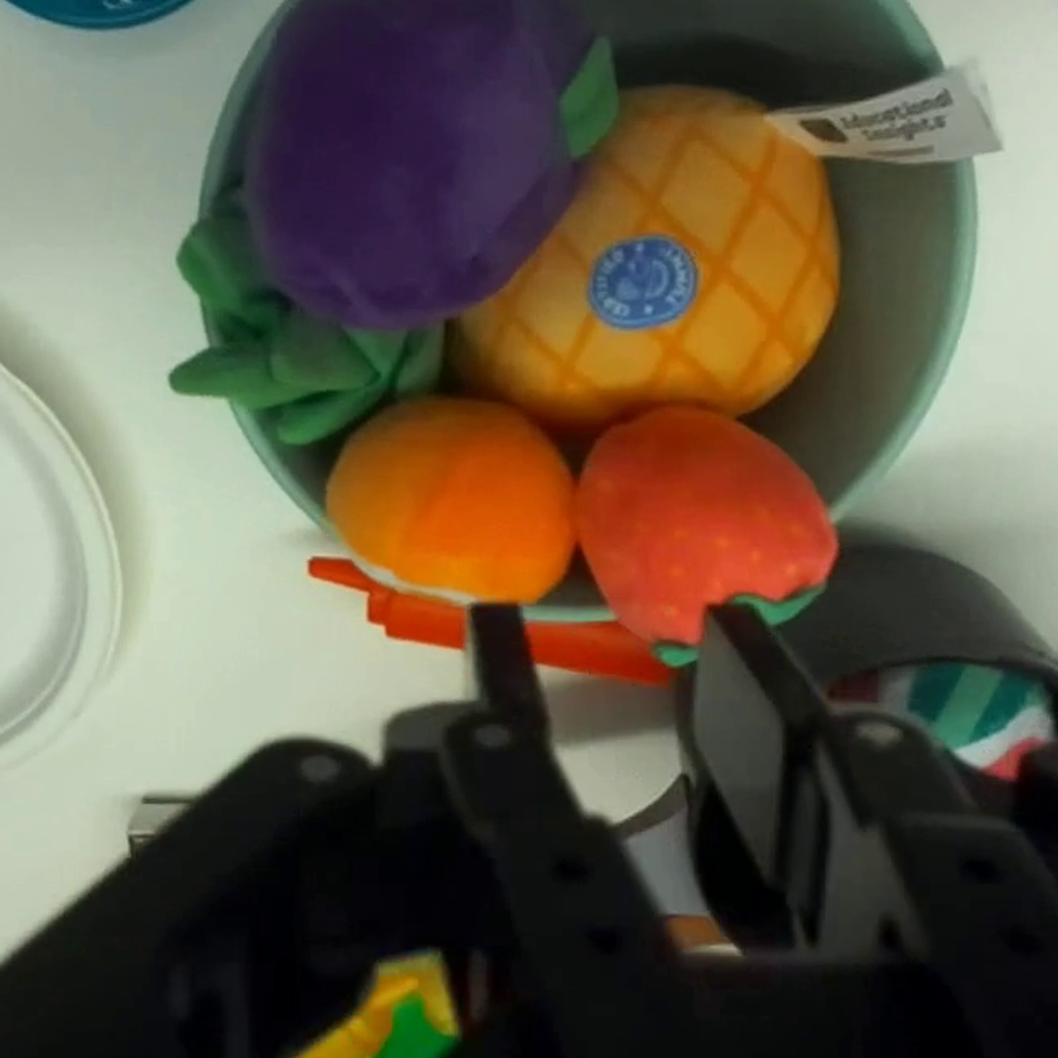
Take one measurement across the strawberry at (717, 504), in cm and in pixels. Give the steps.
True span ≈ 4.8 cm
Edges: (587, 565), (798, 467)
Span in the image = √((798 - 587)² + (565 - 467)²) = 233 px
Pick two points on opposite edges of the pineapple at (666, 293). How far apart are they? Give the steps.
True span ≈ 7.7 cm
Edges: (570, 424), (783, 137)
Span in the image = √((783 - 570)² + (424 - 137)²) = 357 px
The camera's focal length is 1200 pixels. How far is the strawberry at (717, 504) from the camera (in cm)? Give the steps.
Distance from the camera = focal length × true span / span in the image = 1200 × 4.8 / 233 = 24.7 cm
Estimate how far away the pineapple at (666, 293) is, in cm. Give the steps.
Distance from the camera = focal length × true span / span in the image = 1200 × 7.7 / 357 = 25.9 cm
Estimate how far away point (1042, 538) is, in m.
0.363
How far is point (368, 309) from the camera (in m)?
0.237
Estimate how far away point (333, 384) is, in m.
0.274
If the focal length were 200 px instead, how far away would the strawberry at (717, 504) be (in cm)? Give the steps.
Distance from the camera = focal length × true span / span in the image = 200 × 4.8 / 233 = 4.1 cm
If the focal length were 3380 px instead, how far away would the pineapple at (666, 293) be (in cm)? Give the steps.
Distance from the camera = focal length × true span / span in the image = 3380 × 7.7 / 357 = 72.9 cm
